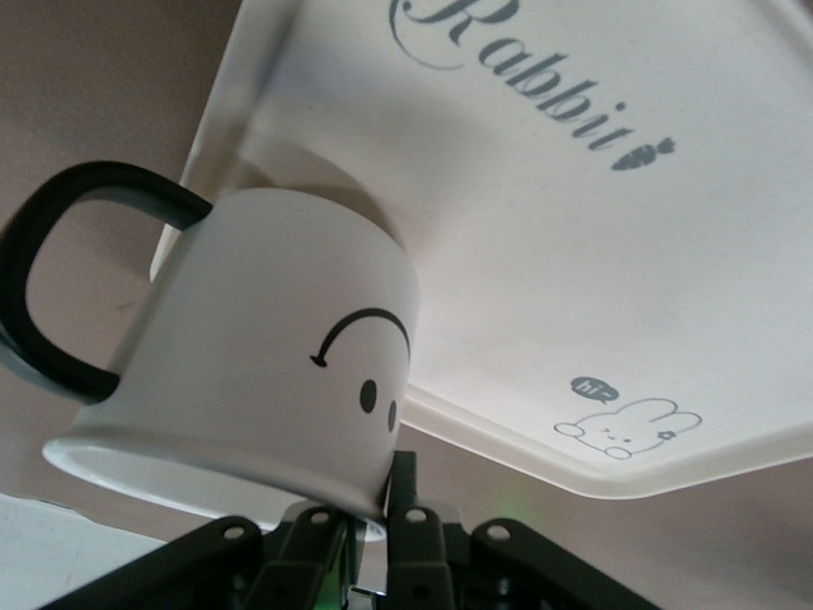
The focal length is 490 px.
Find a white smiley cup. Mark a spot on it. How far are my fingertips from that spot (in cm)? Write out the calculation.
Where the fingertips would meet: at (379, 496), depth ≈ 16.4 cm
White smiley cup: at (247, 397), depth ≈ 10.4 cm
Forward = object depth − fingertip depth = 10.4 − 16.4 = -6.0 cm
Right of the fingertips ≈ -2.4 cm
Down from the fingertips ≈ -4.4 cm
Distance = √(forward² + right² + down²) = √((-6.0)² + (-2.4)² + (-4.4)²) = 7.8 cm
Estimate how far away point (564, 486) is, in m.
0.31
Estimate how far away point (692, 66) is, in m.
0.12
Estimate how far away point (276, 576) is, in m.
0.09
